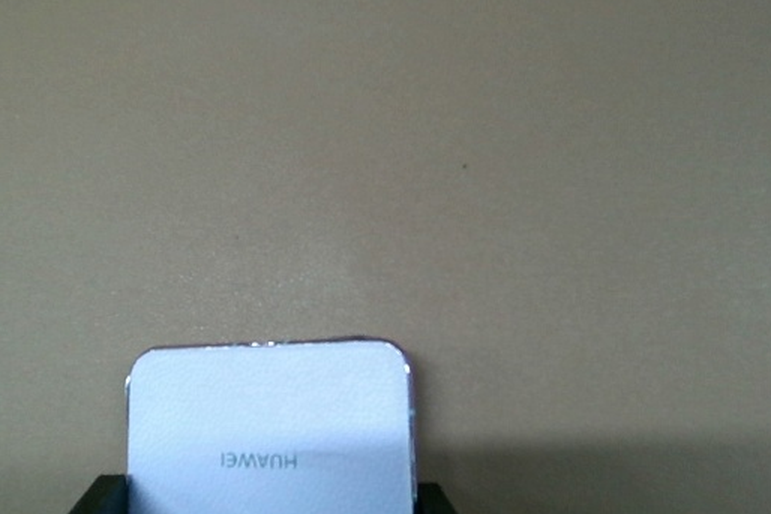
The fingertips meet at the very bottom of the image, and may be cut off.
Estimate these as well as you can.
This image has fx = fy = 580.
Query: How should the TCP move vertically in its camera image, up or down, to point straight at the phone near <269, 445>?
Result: up
